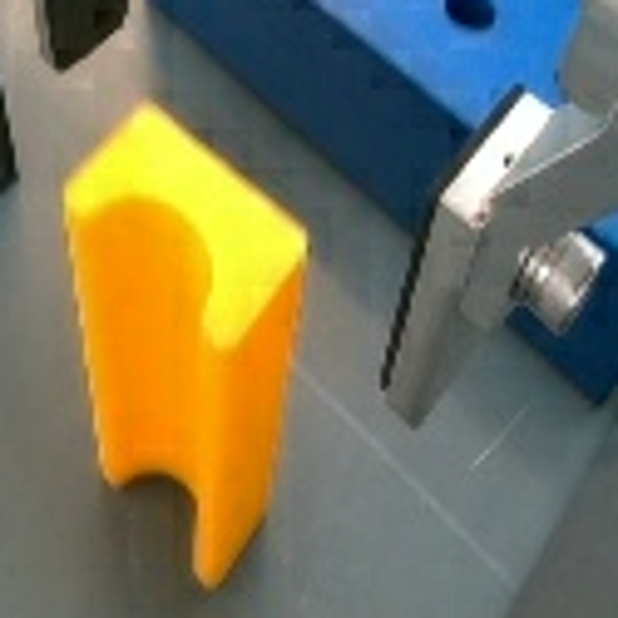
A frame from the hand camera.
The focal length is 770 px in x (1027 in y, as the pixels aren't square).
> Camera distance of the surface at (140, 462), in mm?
About 235 millimetres.
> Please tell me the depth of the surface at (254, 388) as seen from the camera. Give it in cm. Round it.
It's 17 centimetres away.
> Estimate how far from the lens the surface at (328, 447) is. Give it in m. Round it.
About 0.26 metres from the camera.
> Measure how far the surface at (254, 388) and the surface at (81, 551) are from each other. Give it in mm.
90 millimetres or so.
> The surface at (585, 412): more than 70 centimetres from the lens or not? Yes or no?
no
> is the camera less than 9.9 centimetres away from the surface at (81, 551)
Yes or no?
no
